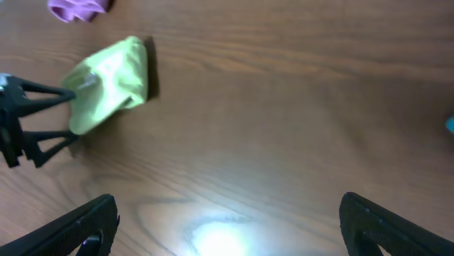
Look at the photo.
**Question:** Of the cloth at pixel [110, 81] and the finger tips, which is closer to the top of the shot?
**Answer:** The cloth at pixel [110, 81] is nearer the top of the shot than the finger tips.

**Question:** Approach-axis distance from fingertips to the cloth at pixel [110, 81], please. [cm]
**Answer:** Looking down the gripper's axis, the fingertips are behind the cloth at pixel [110, 81] by 27.6 centimetres.

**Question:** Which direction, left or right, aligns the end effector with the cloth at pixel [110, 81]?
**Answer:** To bring the tool in line with the cloth at pixel [110, 81], nudge it left.

